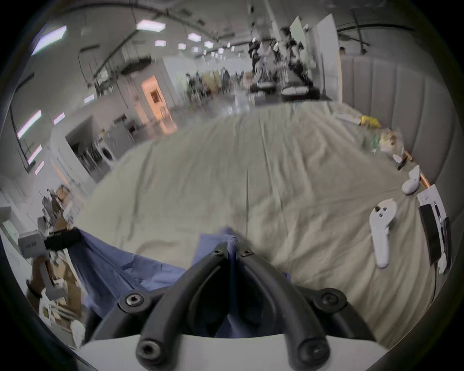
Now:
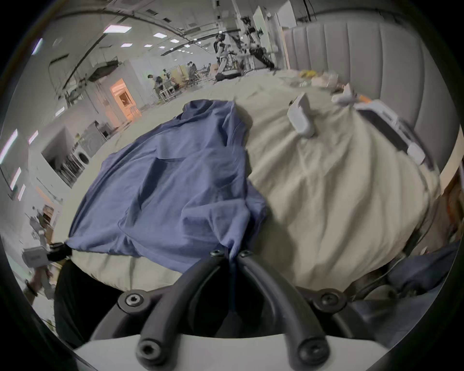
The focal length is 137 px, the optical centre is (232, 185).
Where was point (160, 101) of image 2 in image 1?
[191, 105]
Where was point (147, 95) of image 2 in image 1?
[178, 96]
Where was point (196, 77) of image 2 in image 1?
[228, 84]
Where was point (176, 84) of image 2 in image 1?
[208, 89]
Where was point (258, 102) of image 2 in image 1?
[338, 182]
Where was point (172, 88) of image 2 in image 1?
[204, 93]
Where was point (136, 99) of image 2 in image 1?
[167, 98]
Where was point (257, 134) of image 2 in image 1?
[342, 261]
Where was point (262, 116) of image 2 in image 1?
[347, 222]
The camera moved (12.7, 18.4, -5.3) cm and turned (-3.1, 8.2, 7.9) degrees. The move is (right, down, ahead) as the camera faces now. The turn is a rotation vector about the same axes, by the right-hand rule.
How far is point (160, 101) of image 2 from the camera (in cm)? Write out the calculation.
Same point in image 1: (191, 105)
Lens distortion: too large to triangulate
Estimated depth ≈ 473.4 cm
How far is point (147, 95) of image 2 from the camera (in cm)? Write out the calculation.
Same point in image 1: (178, 96)
Lens distortion: too large to triangulate
Estimated depth ≈ 484.3 cm
